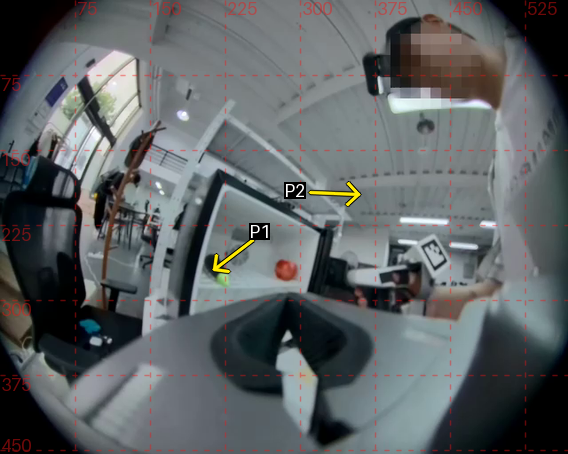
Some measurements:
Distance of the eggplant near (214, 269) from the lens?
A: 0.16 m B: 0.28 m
B
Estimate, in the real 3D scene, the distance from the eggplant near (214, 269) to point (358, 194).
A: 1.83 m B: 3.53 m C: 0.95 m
B
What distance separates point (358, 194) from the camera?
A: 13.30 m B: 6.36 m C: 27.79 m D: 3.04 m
D
